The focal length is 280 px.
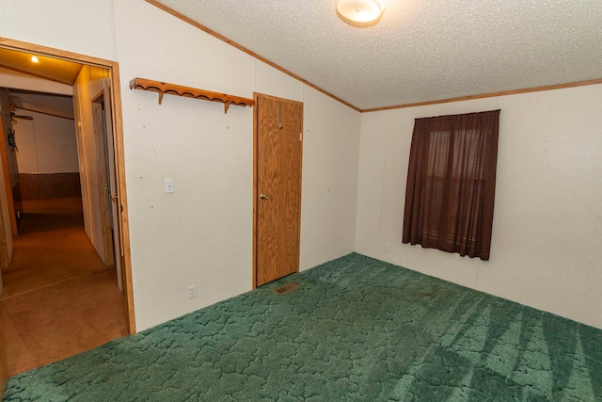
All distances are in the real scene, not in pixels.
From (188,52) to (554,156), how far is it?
3505 millimetres

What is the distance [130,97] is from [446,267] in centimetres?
377

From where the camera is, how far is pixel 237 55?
108 inches

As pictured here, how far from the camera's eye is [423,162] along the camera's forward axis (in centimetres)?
351

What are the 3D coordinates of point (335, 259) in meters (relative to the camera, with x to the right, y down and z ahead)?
(0.51, 0.87, 4.18)

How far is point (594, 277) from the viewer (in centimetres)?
256

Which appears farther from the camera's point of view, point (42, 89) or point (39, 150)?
point (39, 150)

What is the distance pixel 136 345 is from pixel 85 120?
11.2ft

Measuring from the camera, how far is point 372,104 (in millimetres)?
3869

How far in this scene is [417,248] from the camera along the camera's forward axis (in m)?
3.78

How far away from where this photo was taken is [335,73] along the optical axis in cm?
305

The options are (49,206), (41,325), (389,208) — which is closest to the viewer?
(41,325)

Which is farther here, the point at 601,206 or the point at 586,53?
the point at 601,206

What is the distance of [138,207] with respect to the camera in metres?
2.28

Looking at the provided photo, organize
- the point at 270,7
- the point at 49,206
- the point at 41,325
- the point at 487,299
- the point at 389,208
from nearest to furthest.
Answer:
the point at 270,7, the point at 41,325, the point at 487,299, the point at 389,208, the point at 49,206

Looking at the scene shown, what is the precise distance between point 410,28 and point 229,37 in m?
1.58

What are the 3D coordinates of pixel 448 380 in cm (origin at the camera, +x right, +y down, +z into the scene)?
(100, 122, 191)

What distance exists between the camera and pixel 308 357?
2113 millimetres

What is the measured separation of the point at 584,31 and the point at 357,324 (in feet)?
8.80

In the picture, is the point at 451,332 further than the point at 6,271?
No

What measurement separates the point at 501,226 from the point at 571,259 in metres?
0.61

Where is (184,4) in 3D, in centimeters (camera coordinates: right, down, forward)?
(-89, -151, 217)

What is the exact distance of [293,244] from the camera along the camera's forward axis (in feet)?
11.7
